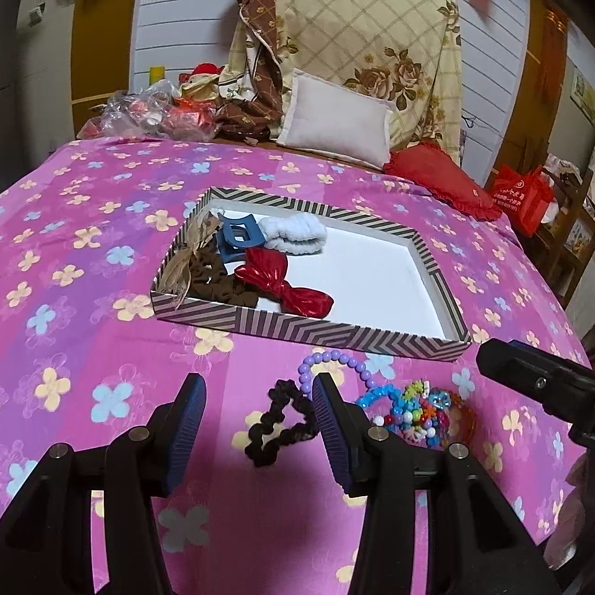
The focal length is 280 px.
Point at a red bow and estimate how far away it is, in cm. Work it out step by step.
Position in the image: (263, 269)
Edge pixels: (245, 255), (328, 312)
Size in the image = sqrt((328 - 245)^2 + (312 - 255)^2) = 101 px
Actual size: about 10.8 cm
Distance = focal length * actual size / size in the image = 280 * 10.8 / 101 = 29.9 cm
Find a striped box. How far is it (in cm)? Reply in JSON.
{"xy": [235, 319], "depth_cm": 24.0}
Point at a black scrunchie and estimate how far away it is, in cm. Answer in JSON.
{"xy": [286, 393], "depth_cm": 21.4}
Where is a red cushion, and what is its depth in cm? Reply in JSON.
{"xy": [424, 164], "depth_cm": 71.6}
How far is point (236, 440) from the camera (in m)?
0.193
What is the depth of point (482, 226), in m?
0.592
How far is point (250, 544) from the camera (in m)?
0.139
